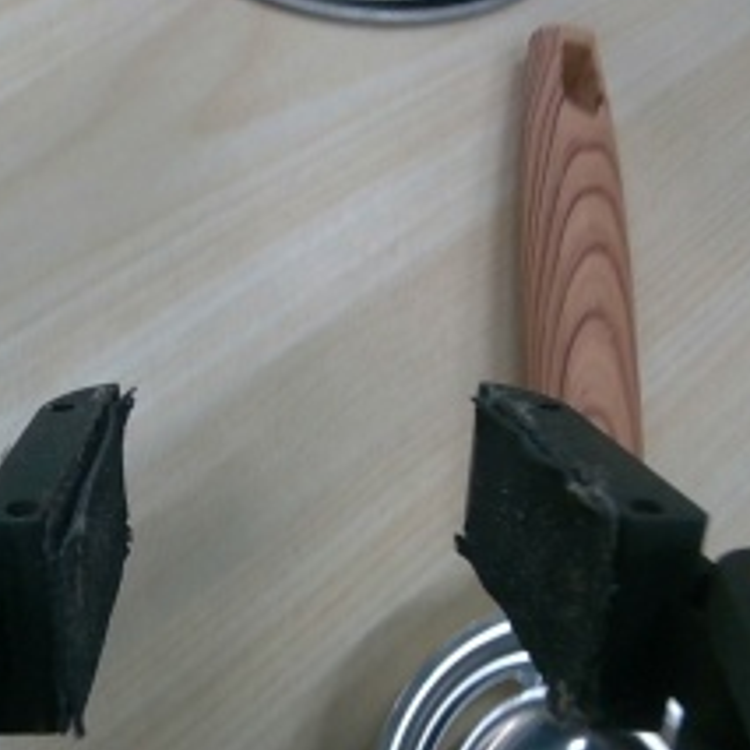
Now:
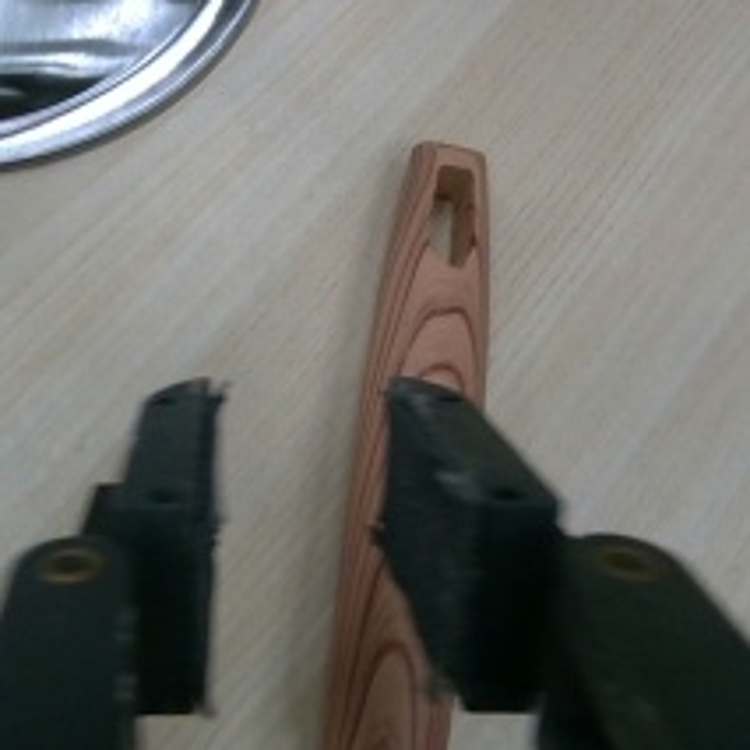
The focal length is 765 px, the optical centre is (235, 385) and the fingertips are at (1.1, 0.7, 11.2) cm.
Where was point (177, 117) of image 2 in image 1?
[501, 22]
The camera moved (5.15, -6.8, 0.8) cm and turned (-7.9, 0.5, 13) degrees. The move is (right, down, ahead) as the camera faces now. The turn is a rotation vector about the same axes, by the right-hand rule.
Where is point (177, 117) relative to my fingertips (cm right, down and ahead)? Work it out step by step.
Match in image 1: (501, 22)
Lens distortion: small
Without the rotation = (501, 22) rotated by (7.9, -0.5, -13) degrees = (408, -171)
Shift in y = -171 − 117 = -288 px
Pixels from centre = -171 − 385 = -556 px
Depth = (focal length × move down − pixels from centre × move ahead) ÷ shift = (765 × (-6.8) − (-556) × 0.8) ÷ (-288) = (-5202 − (-444.8)) ÷ (-288) = -4757.2 ÷ (-288) = 16.5 cm
Right of the camera = (x − centre x) × depth ÷ focal length = (177 − 235) × 16.5 ÷ 765 = -1.3 cm
Down from the camera = (y − centre y) × depth ÷ focal length = (117 − 385) × 16.5 ÷ 765 = -5.8 cm
From the fingertips = (right, down, depth) − fingertips = (-1.3, -5.8, 16.5) − (1.1, 0.7, 11.2) = (-2.4, -6.5, 5.3) cm
Would closing now pinch that exact spot? no
